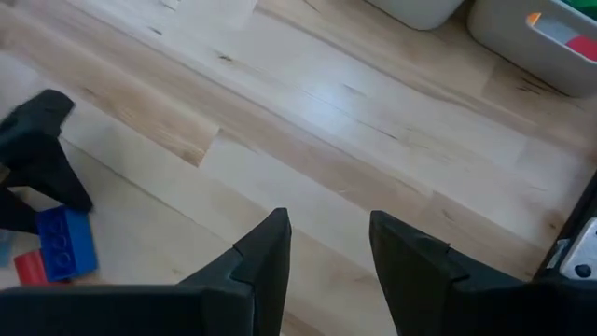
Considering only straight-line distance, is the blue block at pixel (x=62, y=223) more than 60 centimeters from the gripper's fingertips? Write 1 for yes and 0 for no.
0
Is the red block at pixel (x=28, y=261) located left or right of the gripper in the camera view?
Left
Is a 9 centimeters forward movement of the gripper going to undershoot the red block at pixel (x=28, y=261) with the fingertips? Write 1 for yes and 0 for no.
1
